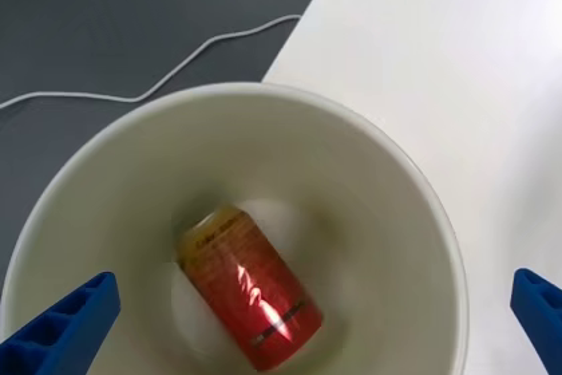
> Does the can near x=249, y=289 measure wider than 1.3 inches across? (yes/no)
Yes
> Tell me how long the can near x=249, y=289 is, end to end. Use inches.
4.7 inches
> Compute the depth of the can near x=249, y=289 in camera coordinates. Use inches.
14.8 inches
